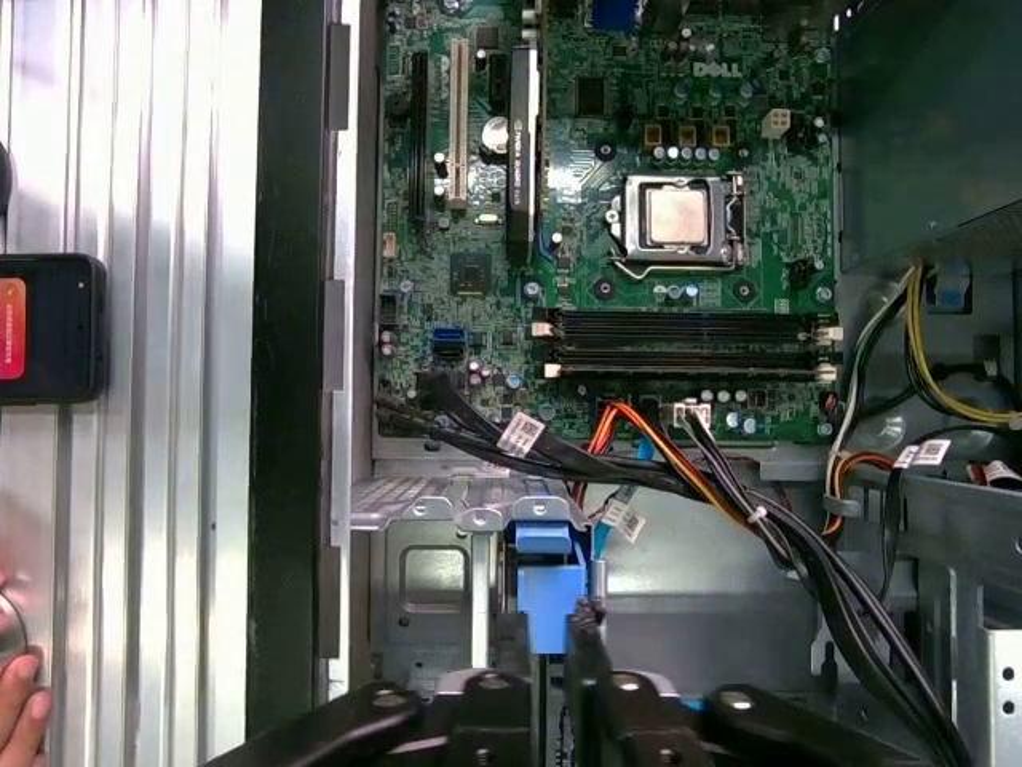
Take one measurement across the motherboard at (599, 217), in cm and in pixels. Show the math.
Actual size ≈ 24.3 cm
Edge pixels: (382, 213), (834, 223)
Apparent size = √((834 − 382)² + (223 − 213)²) = 452 px
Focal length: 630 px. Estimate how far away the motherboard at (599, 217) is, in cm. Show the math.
Depth = focal length × actual size / apparent size = 630 × 24.3 / 452 = 33.9 cm
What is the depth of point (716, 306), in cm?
33.5
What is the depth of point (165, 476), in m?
0.344
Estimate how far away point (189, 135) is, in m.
0.351
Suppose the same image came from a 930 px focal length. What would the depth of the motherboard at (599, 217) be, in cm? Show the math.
Depth = focal length × actual size / apparent size = 930 × 24.3 / 452 = 50.0 cm
